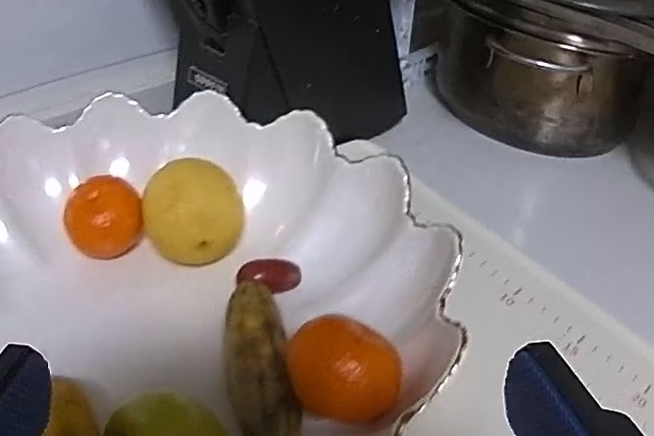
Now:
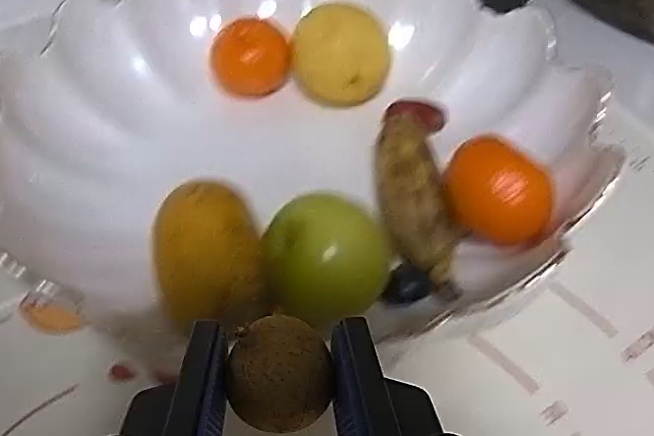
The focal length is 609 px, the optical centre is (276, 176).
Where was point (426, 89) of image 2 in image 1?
[279, 244]
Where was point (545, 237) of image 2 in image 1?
[390, 421]
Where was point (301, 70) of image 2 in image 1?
[152, 232]
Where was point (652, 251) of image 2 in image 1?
hidden
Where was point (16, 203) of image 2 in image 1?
out of view
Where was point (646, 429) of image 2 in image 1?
out of view
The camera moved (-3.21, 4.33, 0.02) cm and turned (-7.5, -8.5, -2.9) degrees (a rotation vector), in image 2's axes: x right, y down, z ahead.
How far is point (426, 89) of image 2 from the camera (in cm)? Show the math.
Same point in image 1: (279, 244)
Lens distortion: small
Without the rotation = (279, 244) rotated by (7.5, 8.5, 2.9) degrees = (368, 167)
Disparity in y = 167 - 89 = 78 px
Pixels from centre = 167 - 176 = -9 px
Depth = (focal length * move down - pixels from centre * move ahead) / disparity = (609 * 4.33 - (-9) * 0.02) / 78 = (2636.97 - (-0.18)) / 78 = 2637.15 / 78 = 33.8 cm
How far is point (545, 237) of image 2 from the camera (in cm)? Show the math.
Same point in image 1: (390, 421)
Lens distortion: too large to triangulate
Depth ~ 21.7 cm
